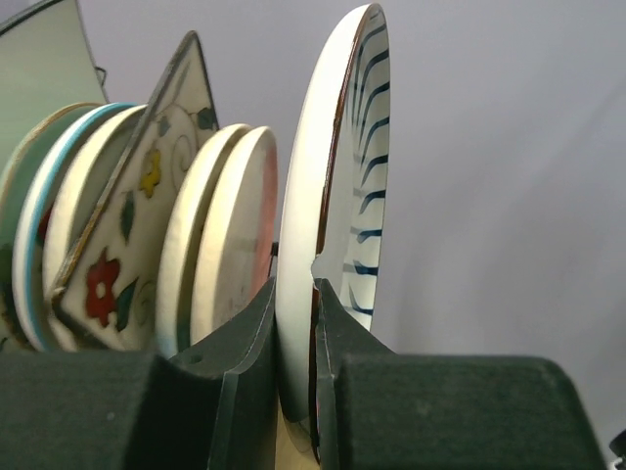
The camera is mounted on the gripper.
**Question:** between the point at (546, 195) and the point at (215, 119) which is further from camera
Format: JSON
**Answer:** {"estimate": "point at (546, 195)"}

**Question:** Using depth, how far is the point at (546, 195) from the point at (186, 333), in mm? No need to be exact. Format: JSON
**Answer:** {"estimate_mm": 401}

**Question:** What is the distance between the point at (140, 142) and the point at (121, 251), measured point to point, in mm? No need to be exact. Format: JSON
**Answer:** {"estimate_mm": 60}

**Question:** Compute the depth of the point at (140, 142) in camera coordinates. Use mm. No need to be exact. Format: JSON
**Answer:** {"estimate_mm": 203}

